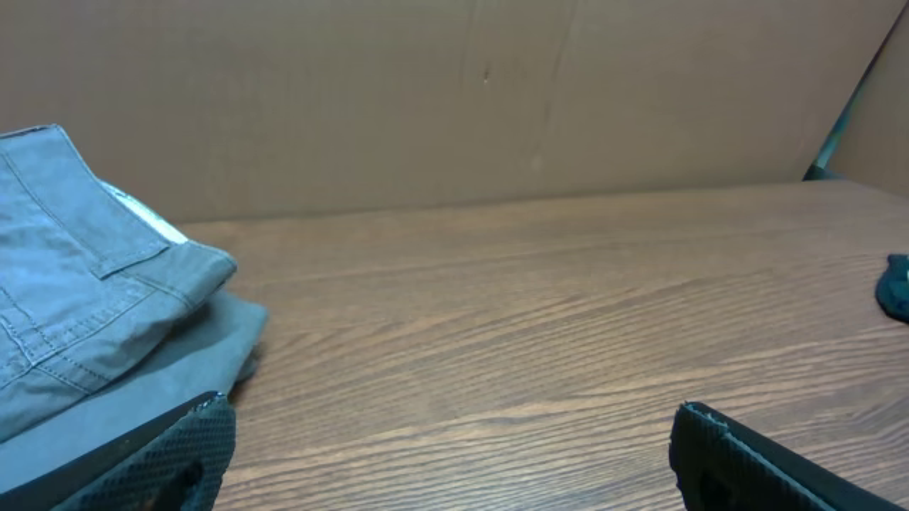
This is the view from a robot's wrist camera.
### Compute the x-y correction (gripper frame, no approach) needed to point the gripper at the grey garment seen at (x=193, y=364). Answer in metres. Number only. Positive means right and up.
[-0.16, -0.11]

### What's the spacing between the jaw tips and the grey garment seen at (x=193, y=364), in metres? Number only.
0.25

